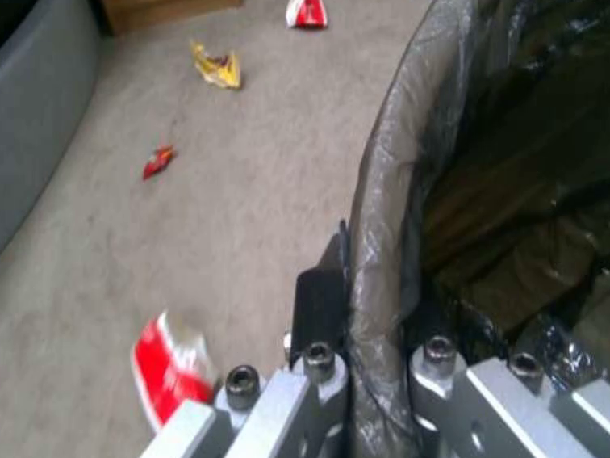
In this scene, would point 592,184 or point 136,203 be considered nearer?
point 592,184

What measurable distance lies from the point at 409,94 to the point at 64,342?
0.65 meters

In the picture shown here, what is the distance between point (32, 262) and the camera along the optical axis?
0.72m

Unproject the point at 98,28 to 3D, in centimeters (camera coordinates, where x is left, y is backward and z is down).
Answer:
(61.4, -122.9, -44.8)

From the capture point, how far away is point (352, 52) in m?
0.96

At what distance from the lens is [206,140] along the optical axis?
33.54 inches

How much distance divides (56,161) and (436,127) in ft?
3.10

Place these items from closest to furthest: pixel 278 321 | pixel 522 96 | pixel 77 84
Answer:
pixel 522 96, pixel 278 321, pixel 77 84

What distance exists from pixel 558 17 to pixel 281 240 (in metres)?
0.52

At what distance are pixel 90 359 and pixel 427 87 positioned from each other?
0.60 m

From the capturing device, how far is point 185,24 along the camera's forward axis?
1201 millimetres

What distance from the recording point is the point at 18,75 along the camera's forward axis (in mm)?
791

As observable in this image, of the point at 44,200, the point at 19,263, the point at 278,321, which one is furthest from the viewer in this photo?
the point at 44,200

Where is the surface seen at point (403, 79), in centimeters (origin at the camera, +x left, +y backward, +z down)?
(-3.1, -12.5, -3.5)

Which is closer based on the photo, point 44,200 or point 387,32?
point 44,200

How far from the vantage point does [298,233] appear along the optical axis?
2.154 feet

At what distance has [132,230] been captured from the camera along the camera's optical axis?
73.4 centimetres

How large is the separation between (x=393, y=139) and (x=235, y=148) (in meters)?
0.73

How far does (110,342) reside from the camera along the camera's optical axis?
593 mm

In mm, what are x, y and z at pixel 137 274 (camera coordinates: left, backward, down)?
(276, -670, 57)

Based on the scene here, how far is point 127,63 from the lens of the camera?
1.12 m

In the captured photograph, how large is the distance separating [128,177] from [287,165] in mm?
330

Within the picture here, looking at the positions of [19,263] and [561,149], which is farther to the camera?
[19,263]
